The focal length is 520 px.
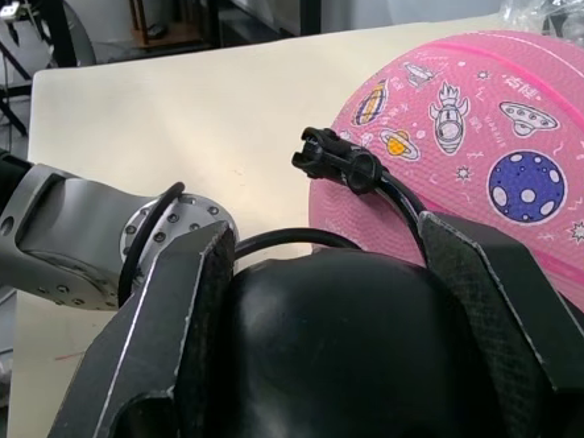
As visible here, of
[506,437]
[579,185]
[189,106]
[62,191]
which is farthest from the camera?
[189,106]

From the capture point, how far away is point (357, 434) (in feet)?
0.208

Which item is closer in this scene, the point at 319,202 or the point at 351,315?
the point at 351,315

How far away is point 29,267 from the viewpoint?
0.234 metres

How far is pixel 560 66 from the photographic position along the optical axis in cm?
21.8

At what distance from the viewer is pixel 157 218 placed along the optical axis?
245mm

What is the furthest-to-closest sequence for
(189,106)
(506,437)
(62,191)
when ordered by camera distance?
(189,106) > (62,191) > (506,437)

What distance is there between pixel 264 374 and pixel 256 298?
13mm

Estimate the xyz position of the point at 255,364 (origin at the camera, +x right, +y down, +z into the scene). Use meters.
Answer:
(-0.005, 0.020, 0.070)

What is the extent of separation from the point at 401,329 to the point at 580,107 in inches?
6.83

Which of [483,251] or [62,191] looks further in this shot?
[62,191]

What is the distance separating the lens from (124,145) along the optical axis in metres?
0.499

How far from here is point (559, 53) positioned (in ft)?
0.740

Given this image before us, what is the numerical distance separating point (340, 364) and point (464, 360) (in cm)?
1.7

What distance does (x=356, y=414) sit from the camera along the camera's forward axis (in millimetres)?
65

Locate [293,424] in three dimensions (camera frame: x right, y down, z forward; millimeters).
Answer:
(0, 25, 65)

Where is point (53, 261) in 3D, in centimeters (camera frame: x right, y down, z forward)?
(-11.1, 2.0, 23.5)

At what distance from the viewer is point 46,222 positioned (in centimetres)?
23.9

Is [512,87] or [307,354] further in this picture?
[512,87]

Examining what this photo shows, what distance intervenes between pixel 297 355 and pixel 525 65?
7.74 inches

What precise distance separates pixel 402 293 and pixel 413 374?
0.013m

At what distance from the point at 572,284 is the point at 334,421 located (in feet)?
0.553

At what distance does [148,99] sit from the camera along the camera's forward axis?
23.25 inches
